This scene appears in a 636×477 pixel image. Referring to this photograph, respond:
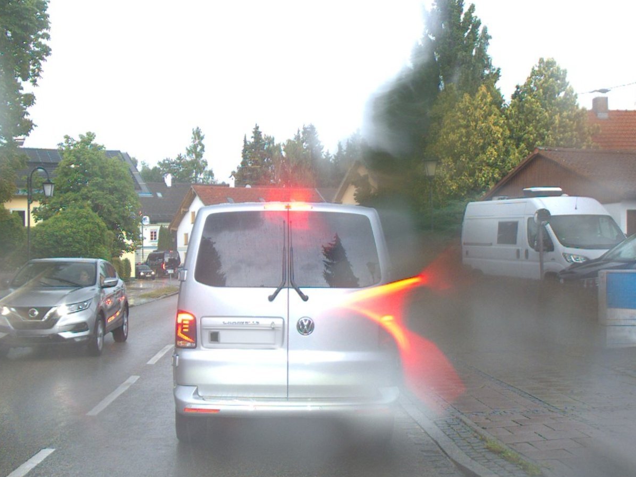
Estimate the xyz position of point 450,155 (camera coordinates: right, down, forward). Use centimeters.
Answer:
(441, -264, 2869)

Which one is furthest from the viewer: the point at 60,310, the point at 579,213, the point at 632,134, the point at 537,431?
the point at 632,134

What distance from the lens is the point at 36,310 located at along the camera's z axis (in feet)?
44.4

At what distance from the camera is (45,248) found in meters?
44.2

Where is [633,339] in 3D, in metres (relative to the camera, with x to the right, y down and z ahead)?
(5.10, 1.56, 14.04)

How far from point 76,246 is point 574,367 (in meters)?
36.1

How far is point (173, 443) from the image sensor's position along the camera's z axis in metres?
6.38

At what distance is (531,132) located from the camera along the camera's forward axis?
28.6 m

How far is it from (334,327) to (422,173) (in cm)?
2386

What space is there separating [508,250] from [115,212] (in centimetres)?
3546

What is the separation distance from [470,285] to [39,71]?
53.3 ft

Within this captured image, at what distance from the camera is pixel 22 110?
25041 millimetres

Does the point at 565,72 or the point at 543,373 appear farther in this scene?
the point at 565,72

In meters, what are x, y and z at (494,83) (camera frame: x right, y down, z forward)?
(6.56, -5.52, 32.39)

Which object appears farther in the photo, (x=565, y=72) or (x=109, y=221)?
(x=109, y=221)

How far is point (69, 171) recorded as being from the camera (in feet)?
171

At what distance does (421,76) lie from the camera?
31489 mm

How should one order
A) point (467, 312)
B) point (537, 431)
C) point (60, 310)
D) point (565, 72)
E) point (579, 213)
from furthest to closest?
point (565, 72) > point (467, 312) > point (579, 213) > point (60, 310) > point (537, 431)

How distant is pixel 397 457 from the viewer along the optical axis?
6.42 meters

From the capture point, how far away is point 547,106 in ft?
96.0

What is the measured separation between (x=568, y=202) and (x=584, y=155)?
4.01m

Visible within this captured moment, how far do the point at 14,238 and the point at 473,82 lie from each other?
23.6 meters

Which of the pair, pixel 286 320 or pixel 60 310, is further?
pixel 60 310
